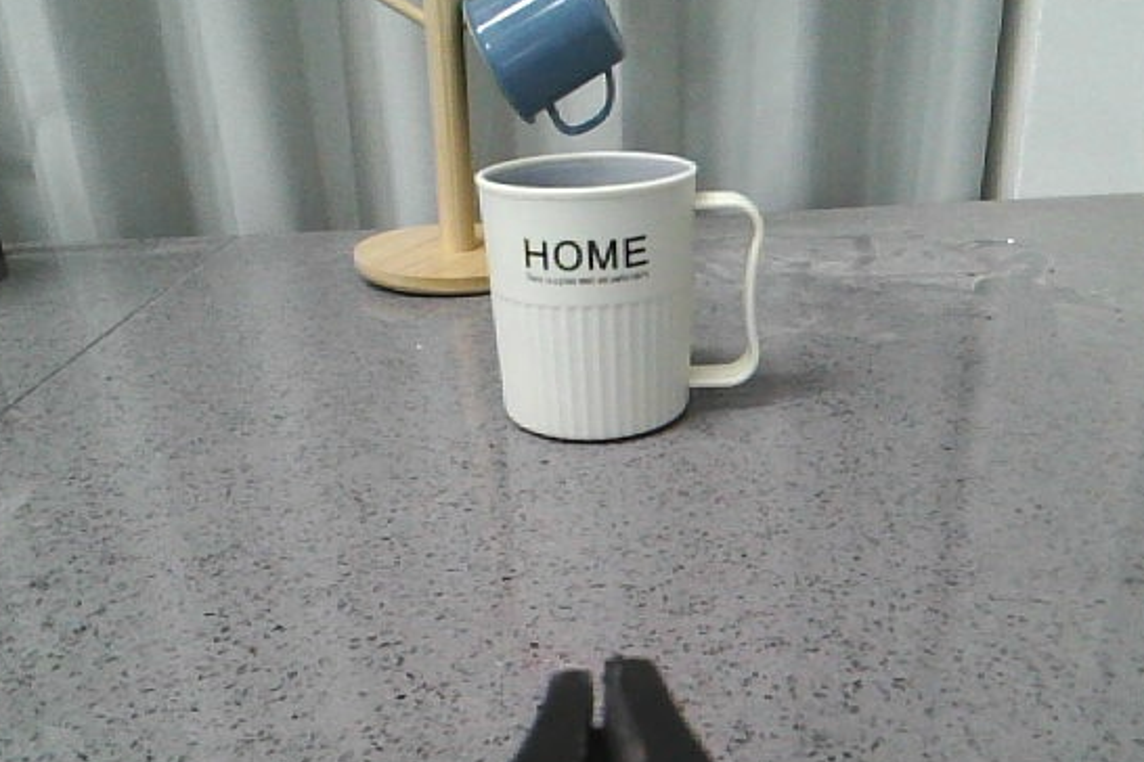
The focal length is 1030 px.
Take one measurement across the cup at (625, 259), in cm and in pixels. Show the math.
Actual span ≈ 11.6 cm
Opposite edges: (613, 154), (647, 430)
Apparent span = sqrt((647 - 613)^2 + (430 - 154)^2) = 278 px
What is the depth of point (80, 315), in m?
0.575
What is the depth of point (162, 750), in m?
0.245
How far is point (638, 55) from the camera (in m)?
0.739
